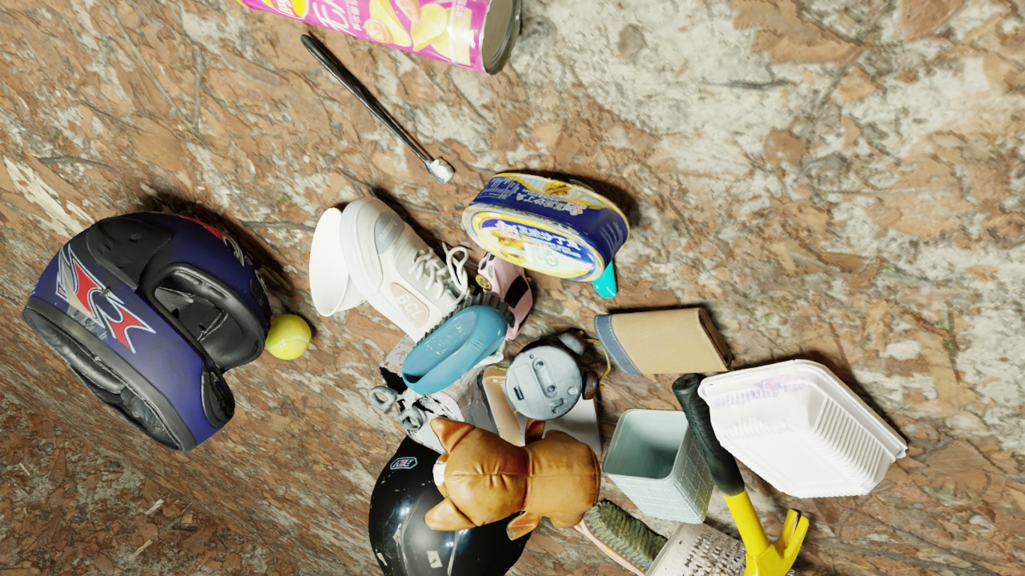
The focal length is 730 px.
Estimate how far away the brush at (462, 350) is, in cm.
72.9
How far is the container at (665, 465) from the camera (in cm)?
84.9
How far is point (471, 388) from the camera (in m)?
0.872
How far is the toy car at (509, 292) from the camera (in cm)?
75.2
